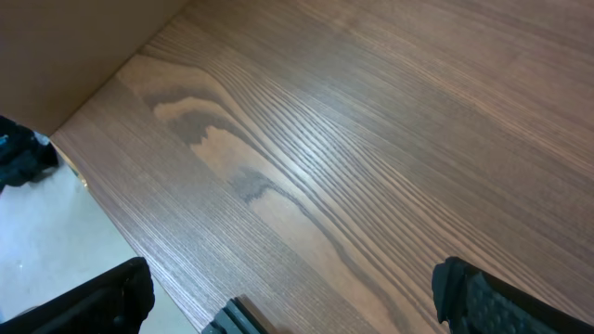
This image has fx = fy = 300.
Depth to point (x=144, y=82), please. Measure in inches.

19.0 inches.

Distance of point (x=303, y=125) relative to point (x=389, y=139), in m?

0.112 meters.

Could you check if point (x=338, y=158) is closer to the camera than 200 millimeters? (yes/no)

No.

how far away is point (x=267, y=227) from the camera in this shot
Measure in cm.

36.8 centimeters.

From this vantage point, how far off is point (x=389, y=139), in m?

0.373 meters.

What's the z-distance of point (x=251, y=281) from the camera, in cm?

35.1 centimeters.

